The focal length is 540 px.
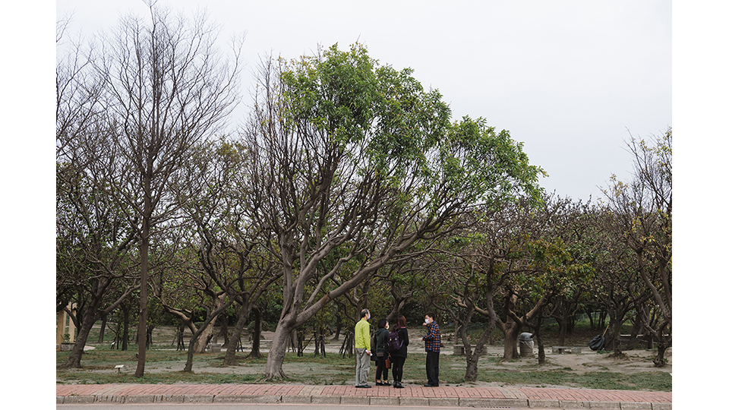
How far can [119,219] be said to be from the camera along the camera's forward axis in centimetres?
1780

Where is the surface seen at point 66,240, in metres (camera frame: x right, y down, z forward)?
(-9.76, 1.16, 17.64)

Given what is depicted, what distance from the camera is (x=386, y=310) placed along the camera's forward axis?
29.8 meters

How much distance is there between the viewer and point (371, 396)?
10.6 meters

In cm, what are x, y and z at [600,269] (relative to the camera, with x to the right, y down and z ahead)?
(959, 261, 2192)

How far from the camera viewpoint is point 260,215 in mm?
18453

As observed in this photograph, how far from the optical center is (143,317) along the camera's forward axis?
13984mm

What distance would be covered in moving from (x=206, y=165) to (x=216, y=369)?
6894 mm

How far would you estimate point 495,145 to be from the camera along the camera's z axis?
13.4m

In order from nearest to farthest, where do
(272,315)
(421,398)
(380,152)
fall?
(421,398), (380,152), (272,315)

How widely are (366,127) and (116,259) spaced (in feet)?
32.1

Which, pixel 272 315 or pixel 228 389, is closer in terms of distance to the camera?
pixel 228 389

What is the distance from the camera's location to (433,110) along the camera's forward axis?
13758 millimetres

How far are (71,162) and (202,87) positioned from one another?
4.64 metres

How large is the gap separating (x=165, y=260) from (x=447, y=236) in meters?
9.49

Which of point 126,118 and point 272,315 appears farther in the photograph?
point 272,315

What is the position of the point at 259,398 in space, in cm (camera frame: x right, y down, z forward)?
(-205, 377, 1052)

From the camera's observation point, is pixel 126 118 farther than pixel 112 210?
No

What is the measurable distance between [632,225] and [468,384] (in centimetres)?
631

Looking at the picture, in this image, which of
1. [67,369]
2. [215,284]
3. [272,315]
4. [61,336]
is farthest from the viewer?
[272,315]

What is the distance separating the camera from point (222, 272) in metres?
23.6

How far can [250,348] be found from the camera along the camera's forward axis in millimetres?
35938

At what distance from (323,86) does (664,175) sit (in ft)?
30.8
